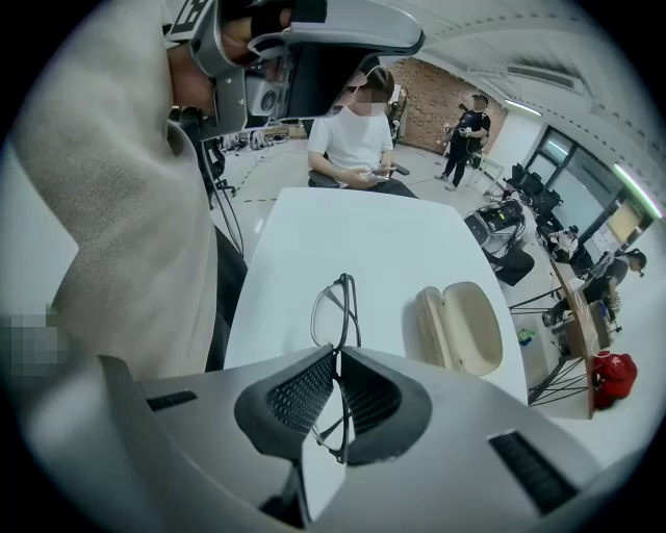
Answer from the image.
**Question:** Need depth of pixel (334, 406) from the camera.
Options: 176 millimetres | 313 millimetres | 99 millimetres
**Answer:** 176 millimetres

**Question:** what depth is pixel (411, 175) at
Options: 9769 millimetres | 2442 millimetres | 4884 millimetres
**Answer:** 2442 millimetres

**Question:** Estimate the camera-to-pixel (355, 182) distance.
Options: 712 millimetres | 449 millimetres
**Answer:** 712 millimetres

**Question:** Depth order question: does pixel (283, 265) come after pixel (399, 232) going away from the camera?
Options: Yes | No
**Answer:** No

